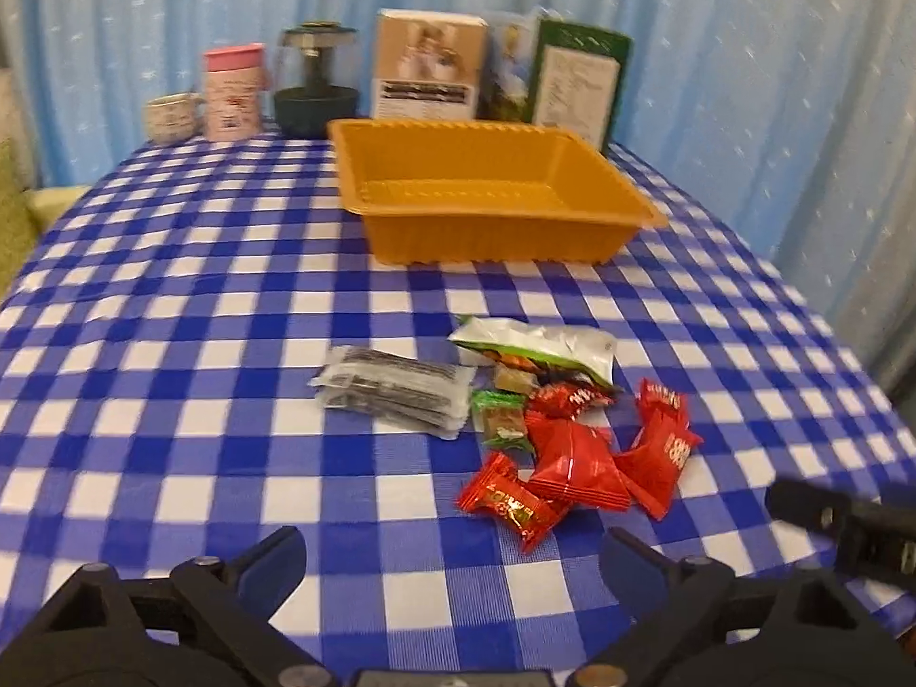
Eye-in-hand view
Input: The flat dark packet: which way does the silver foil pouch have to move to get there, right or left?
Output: Left
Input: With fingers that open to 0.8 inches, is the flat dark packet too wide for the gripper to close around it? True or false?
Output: True
